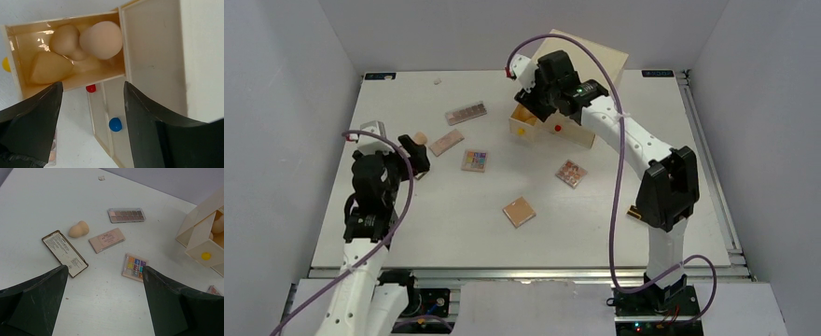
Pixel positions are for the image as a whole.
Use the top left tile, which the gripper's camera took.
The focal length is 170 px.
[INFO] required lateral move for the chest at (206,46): Right.
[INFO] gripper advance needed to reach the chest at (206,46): 1.1 centimetres.
